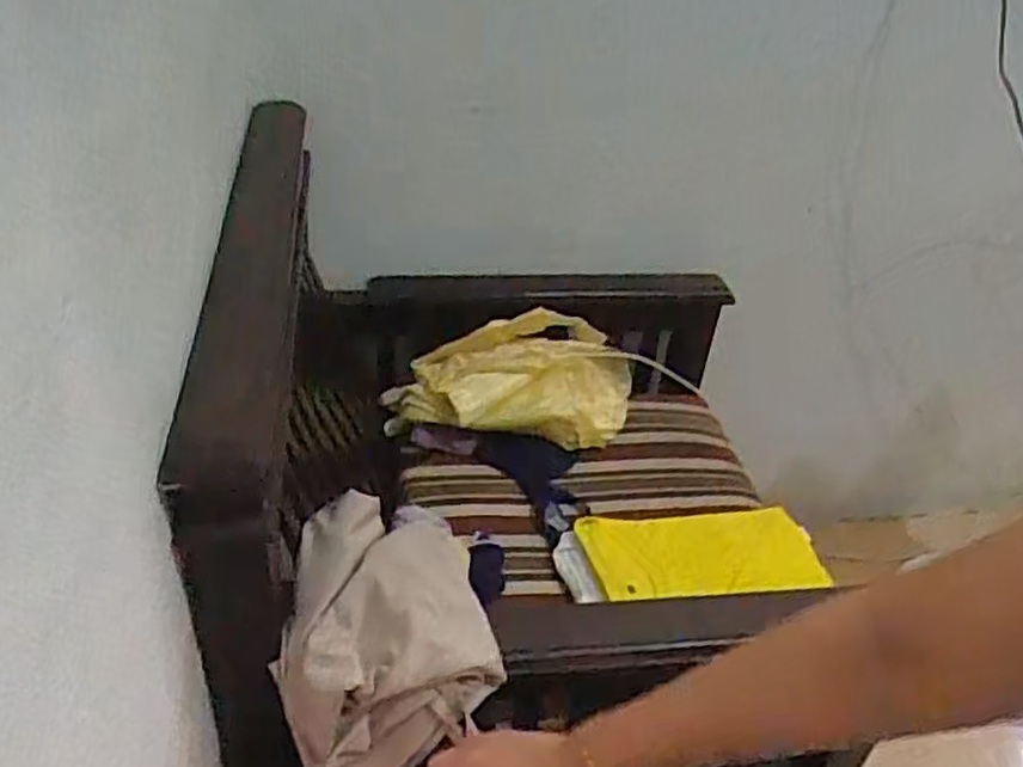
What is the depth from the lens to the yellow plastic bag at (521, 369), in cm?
115.9
